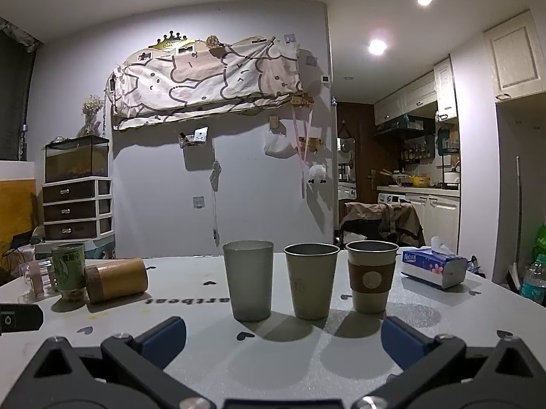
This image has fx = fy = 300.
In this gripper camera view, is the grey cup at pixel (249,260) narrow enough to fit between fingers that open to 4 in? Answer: Yes
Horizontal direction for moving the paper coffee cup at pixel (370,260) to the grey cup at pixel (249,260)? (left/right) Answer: Left
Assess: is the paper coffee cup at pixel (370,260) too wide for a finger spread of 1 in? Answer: Yes
